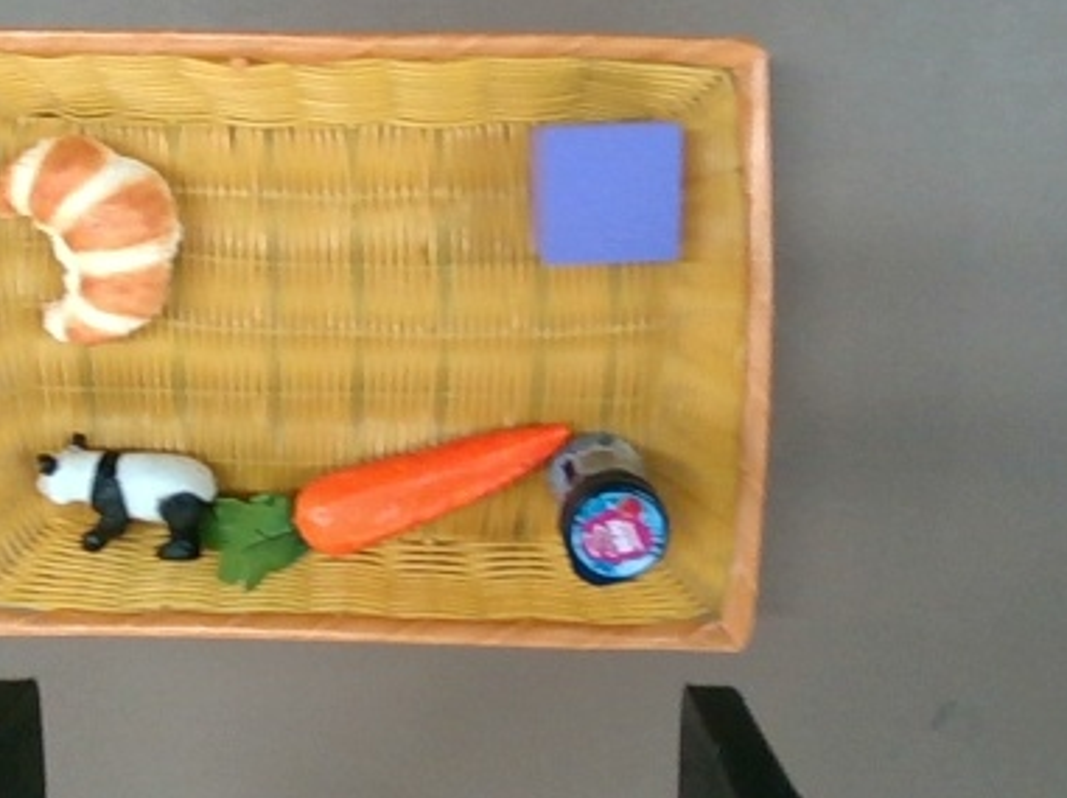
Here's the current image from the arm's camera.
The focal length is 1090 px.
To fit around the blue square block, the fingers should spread 6.4 centimetres.
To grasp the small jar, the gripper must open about 4.2 centimetres.
